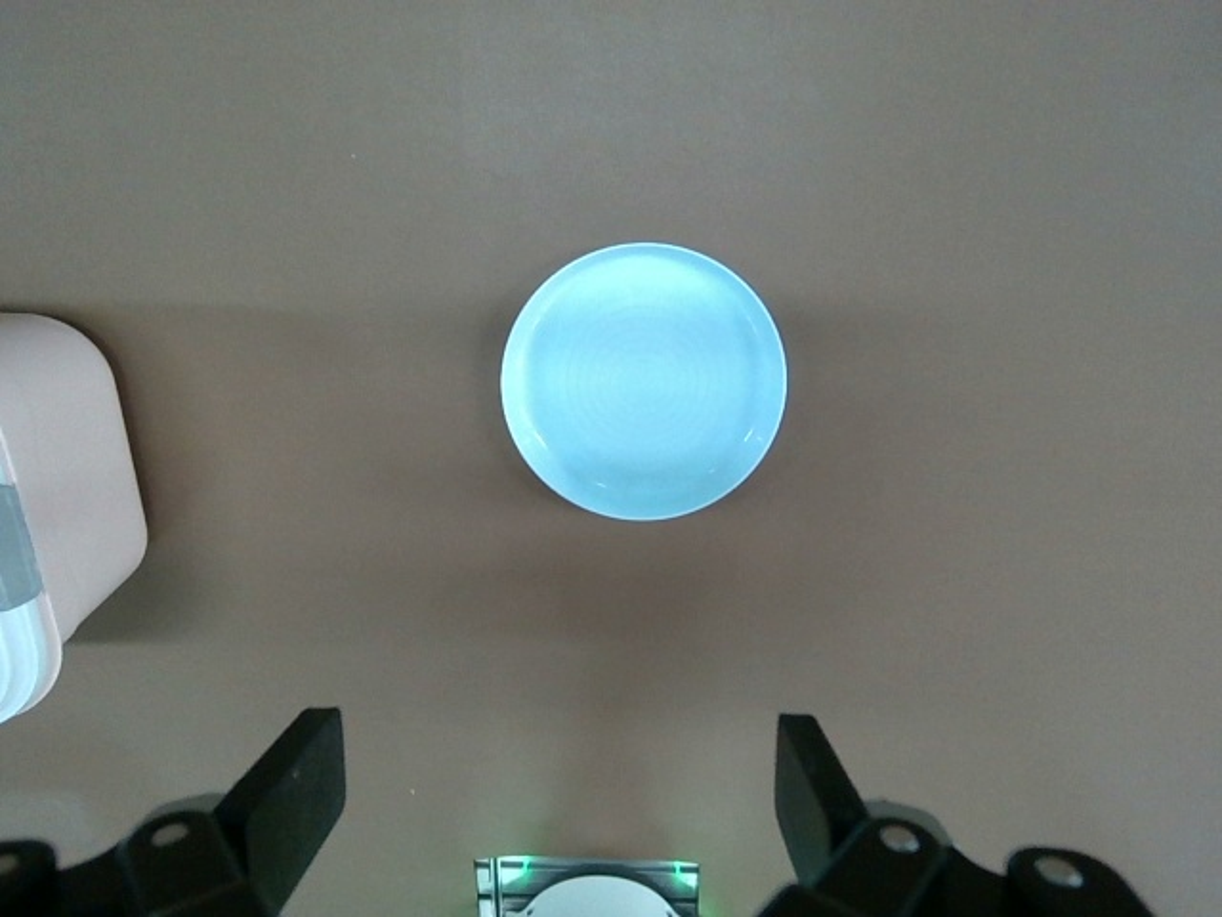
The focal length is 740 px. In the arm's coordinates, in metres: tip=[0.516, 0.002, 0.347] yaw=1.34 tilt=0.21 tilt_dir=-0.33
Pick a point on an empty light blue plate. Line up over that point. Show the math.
Empty light blue plate: pixel (644, 379)
Going straight down, the gripper lands at: (604, 384)
Error right in the image ≈ 0.026 m
Error up in the image ≈ 0.004 m
Image right, in the arm's axes = (cos(yaw), sin(yaw)) = (cos(1.34), sin(1.34)) = (0.229, 0.973)
Image up, in the arm's axes = (-sin(yaw), cos(yaw)) = (-0.973, 0.229)
Move = error right · image right + error up · image up = 0.026 · (0.229, 0.973) + 0.004 · (-0.973, 0.229) = (0.002, 0.026) m
New position = tip + move = (0.516, 0.002) + (0.002, 0.026) = (0.518, 0.028) m
Length of the move = √(0.002² + 0.026²) = 0.026 m
Lined up to begin with (within 0.02 m)? 0.026 ≥ 0.02, so no
